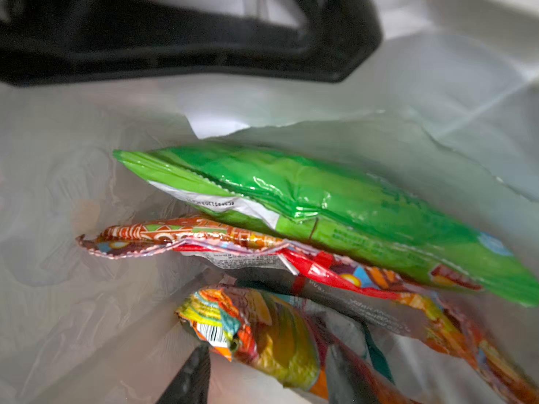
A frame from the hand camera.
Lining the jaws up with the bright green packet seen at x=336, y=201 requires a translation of 28 mm right and 47 mm up.
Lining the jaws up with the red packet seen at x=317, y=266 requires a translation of 21 mm right and 22 mm up.
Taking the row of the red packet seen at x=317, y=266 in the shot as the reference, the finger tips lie below it.
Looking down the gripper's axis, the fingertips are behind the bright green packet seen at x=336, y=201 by 32 mm.
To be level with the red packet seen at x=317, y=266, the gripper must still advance 25 mm.
